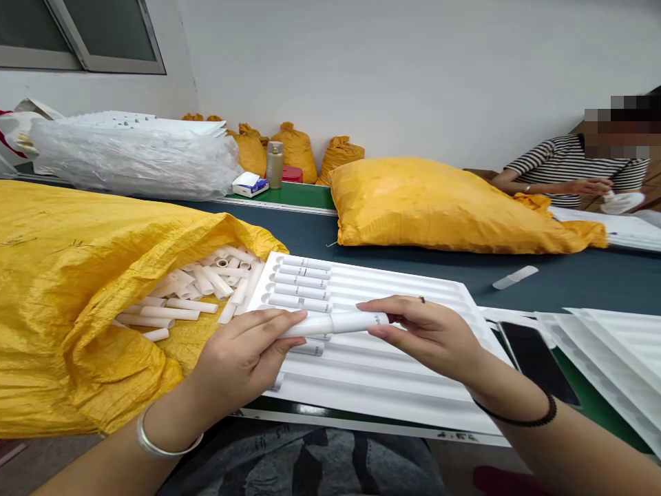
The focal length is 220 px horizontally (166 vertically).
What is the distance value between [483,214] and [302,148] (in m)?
1.841

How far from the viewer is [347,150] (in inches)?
82.65

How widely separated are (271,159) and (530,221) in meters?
0.810

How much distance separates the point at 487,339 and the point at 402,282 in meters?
0.180

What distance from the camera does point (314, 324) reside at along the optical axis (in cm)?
19.9

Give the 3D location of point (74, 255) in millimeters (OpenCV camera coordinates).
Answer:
(-382, 14, 267)

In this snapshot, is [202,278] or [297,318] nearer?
[297,318]

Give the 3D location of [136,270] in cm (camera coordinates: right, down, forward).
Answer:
(-27.9, 4.3, 27.2)

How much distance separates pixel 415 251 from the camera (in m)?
0.712

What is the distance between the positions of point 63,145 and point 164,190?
0.826 ft

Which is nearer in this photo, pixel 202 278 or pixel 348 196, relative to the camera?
pixel 202 278

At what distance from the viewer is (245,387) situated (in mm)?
159

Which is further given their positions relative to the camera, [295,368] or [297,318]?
[295,368]

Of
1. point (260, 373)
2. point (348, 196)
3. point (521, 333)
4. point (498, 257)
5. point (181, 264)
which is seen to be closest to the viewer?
point (260, 373)

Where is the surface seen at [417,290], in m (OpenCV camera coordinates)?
(0.175, 0.116, 0.481)

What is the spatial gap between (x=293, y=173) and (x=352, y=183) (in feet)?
3.537

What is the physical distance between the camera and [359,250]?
664mm

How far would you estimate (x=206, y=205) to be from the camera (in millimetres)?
723

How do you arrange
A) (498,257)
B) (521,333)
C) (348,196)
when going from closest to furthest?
(521,333), (348,196), (498,257)

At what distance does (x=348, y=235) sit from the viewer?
1.931ft

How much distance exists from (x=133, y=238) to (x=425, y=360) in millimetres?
486

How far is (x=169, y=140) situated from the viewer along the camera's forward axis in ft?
1.722

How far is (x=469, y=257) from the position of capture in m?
0.731
